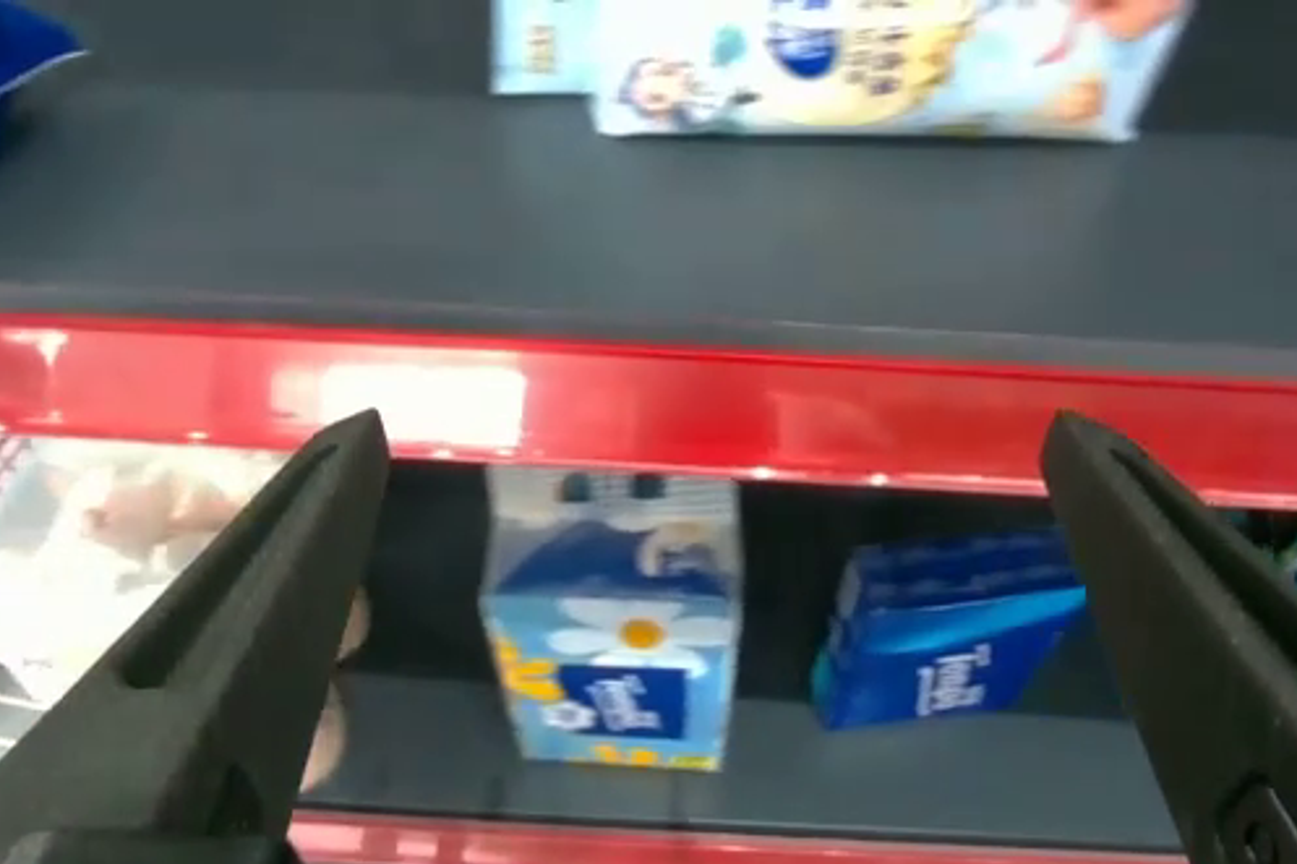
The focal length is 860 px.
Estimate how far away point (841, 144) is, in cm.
32.3
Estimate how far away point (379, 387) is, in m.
0.25
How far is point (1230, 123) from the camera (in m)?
0.35
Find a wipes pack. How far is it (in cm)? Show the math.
Pixel: (713, 66)
Opposite edges: (593, 70), (1159, 70)
Apparent span = 1159 - 593 = 566 px
Actual span ~ 20.4 cm
Depth = focal length * actual span / apparent span = 860 * 20.4 / 566 = 31.0 cm
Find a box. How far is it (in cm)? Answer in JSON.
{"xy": [956, 612], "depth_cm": 50.5}
